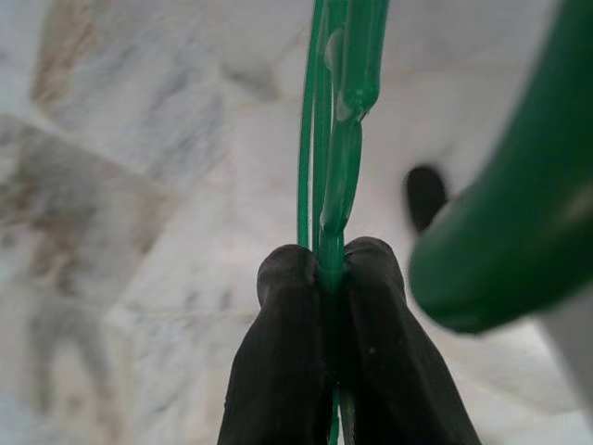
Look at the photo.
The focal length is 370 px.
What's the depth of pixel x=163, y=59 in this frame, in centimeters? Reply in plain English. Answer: From where the picture was taken, pixel x=163, y=59 is about 66.0 cm away.
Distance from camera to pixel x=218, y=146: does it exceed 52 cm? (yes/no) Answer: yes
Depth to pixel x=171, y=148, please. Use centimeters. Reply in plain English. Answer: Looking through the camera, pixel x=171, y=148 is about 68.9 cm away.
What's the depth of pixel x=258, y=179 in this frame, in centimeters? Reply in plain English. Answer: Along the camera's viewing axis, pixel x=258, y=179 is 65.6 cm out.
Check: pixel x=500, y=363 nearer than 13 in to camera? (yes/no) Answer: no
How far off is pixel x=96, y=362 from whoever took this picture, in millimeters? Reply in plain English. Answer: Pixel x=96, y=362 lies at roughly 821 mm from the camera.
